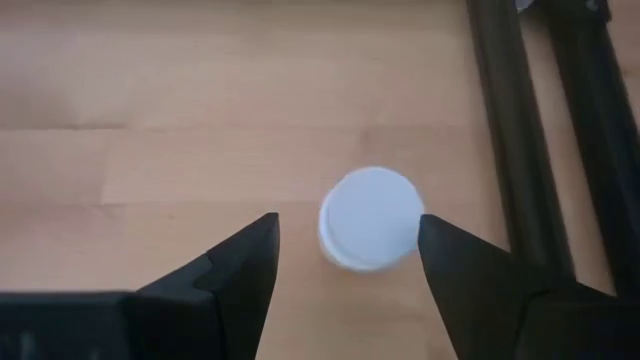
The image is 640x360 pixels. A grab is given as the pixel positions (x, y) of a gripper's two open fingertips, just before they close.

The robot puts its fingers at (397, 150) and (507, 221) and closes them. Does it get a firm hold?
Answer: No

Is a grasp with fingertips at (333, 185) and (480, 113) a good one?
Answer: No

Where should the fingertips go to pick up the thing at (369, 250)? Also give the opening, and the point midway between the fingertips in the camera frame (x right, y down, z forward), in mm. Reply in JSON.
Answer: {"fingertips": [[313, 188], [418, 269]], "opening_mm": 60, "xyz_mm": [21, 22, 148]}

